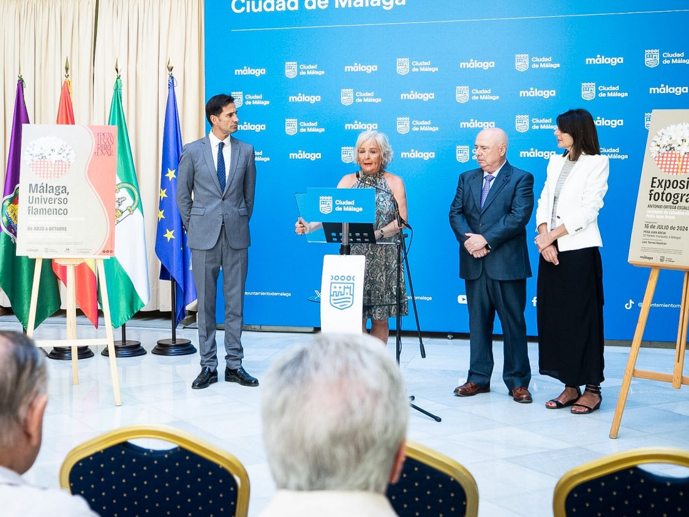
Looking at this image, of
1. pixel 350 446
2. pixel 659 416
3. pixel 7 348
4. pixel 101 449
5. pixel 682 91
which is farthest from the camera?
pixel 682 91

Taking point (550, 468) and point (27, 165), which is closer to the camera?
point (550, 468)

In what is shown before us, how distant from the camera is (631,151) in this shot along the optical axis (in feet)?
22.4

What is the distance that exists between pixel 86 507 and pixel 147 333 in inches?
256

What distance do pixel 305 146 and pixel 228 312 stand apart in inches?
88.2

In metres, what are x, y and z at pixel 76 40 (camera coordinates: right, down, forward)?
(-2.56, -2.09, 8.47)

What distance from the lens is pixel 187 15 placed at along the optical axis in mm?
8082

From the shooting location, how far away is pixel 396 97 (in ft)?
24.1

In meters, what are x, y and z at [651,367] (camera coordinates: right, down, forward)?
(2.18, 0.78, 6.18)

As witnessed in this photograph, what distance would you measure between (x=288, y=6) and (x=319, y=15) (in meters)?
0.29

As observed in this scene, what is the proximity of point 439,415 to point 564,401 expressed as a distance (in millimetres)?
761

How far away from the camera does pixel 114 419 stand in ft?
16.0

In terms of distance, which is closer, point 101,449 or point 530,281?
point 101,449

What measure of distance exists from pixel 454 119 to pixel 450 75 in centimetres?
37

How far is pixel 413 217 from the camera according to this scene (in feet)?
24.3

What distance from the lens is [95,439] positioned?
1.94 metres

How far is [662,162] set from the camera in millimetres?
4305

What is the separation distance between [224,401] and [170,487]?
3389 millimetres

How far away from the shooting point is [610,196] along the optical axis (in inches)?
271

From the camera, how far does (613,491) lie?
1791 mm

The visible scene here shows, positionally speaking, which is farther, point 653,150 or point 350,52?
point 350,52

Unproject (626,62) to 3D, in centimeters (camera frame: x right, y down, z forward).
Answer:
(221, -153, 681)

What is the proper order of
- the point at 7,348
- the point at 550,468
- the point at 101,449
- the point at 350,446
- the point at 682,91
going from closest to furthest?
the point at 350,446
the point at 7,348
the point at 101,449
the point at 550,468
the point at 682,91
